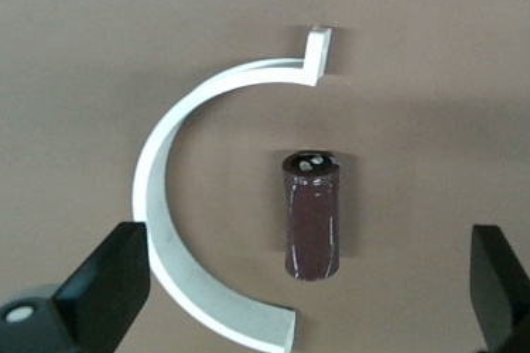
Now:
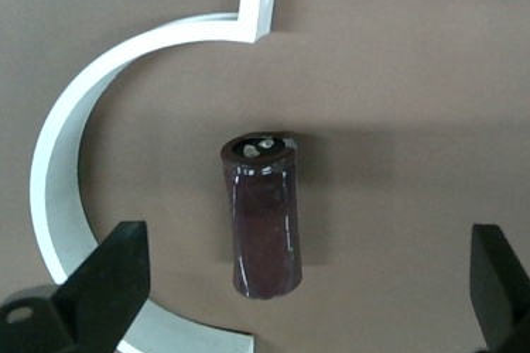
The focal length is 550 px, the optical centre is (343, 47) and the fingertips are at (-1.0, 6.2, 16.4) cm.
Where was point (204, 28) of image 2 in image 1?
[275, 73]
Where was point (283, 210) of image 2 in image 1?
[328, 212]
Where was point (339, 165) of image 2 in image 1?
[372, 176]
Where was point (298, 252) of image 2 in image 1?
[337, 245]
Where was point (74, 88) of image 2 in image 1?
[173, 116]
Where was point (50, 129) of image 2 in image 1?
[149, 148]
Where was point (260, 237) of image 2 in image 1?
[309, 233]
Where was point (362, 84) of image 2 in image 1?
[394, 115]
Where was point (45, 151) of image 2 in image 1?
[146, 166]
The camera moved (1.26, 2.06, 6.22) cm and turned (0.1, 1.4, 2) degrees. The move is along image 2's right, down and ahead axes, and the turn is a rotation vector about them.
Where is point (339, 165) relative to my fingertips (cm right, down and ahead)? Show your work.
Match in image 1: (372, 176)
Lens distortion: small
With the camera's turn undone = (372, 176) rotated by (-0.1, -1.4, -2) degrees = (363, 176)
Disparity in x = 363 - 339 = 24 px
Pixels from centre = 363 - 343 = 20 px
Depth = (focal length · move right - pixels from centre · move ahead) / disparity = (550 · 1.26 - 20 · 6.22) / 24 = (693 - 124.4) / 24 = 568.6 / 24 = 23.7 cm
Right of the camera = (x - centre x) · depth / focal length = (339 - 343) · 23.7 / 550 = -0.2 cm
Down from the camera = (y - centre y) · depth / focal length = (165 - 47) · 23.7 / 550 = 5.1 cm
From the fingertips = (right, down, depth) - fingertips = (-0.2, 5.1, 23.7) - (-1.0, 6.2, 16.4) = (0.8, -1.1, 7.3) cm
Between the fingers? no
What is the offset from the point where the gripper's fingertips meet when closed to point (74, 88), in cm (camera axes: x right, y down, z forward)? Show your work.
Match in image 1: (173, 116)
Lens distortion: small
With the camera's turn undone = (173, 116) rotated by (-0.1, -1.4, -2) degrees = (161, 124)
Disparity in x = 161 - 74 = 87 px
Pixels from centre = 161 - 343 = -182 px
Depth = (focal length · move right - pixels from centre · move ahead) / disparity = (550 · 1.26 - (-182) · 6.22) / 87 = (693 - (-1132.04)) / 87 = 1825.04 / 87 = 21.0 cm
Right of the camera = (x - centre x) · depth / focal length = (74 - 343) · 21.0 / 550 = -10.3 cm
Down from the camera = (y - centre y) · depth / focal length = (88 - 47) · 21.0 / 550 = 1.6 cm
From the fingertips = (right, down, depth) - fingertips = (-10.3, 1.6, 21.0) - (-1.0, 6.2, 16.4) = (-9.3, -4.6, 4.6) cm
Between the fingers? no
